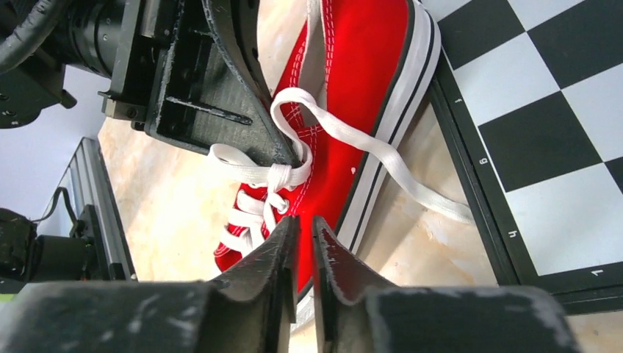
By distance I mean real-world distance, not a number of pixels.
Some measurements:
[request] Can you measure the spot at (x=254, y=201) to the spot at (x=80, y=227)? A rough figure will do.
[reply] 44 centimetres.
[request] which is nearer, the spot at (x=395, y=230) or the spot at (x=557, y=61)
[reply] The spot at (x=557, y=61).
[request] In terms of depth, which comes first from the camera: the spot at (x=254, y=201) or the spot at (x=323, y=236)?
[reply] The spot at (x=323, y=236).
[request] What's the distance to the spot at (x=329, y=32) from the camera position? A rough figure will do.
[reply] 17 centimetres.
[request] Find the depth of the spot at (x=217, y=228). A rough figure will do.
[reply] 30 centimetres.
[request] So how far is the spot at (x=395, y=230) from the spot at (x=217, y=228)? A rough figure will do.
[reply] 18 centimetres.
